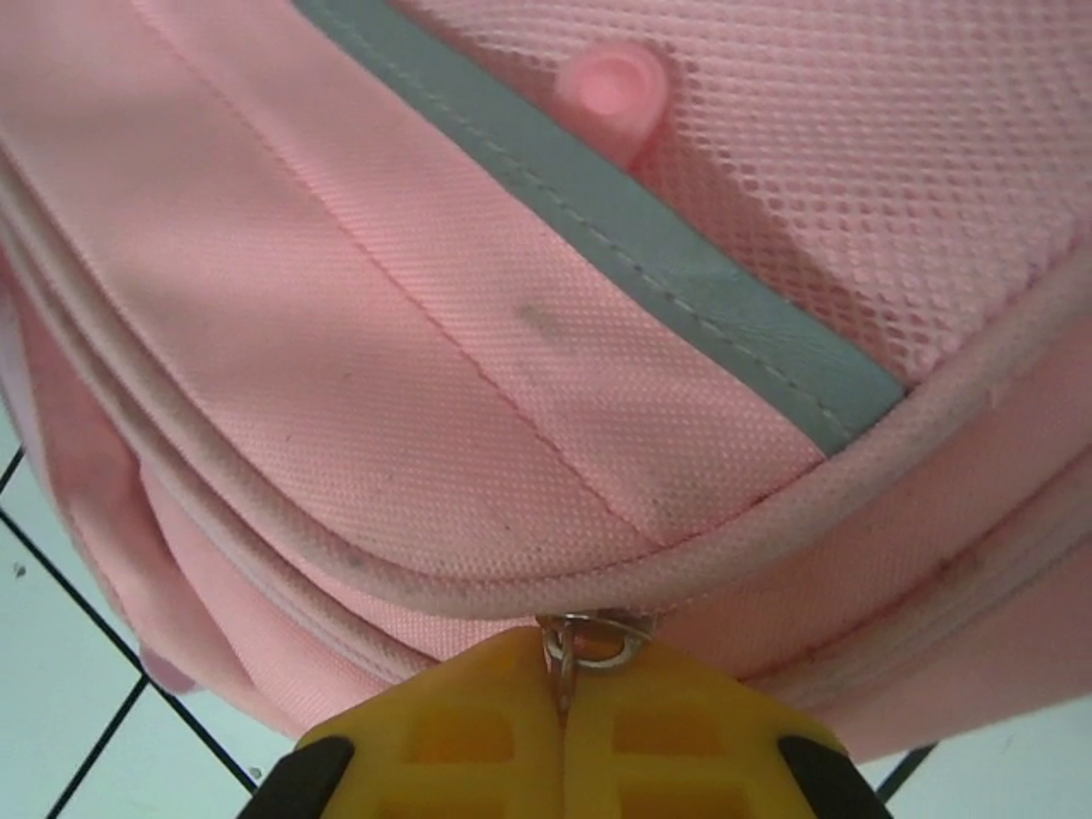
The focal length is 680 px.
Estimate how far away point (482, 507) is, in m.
0.08
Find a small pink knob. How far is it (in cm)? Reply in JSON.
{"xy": [611, 86], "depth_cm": 8.2}
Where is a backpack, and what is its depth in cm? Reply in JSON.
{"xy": [434, 323], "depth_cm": 8.9}
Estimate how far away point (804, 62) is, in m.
0.08
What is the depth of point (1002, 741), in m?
0.17
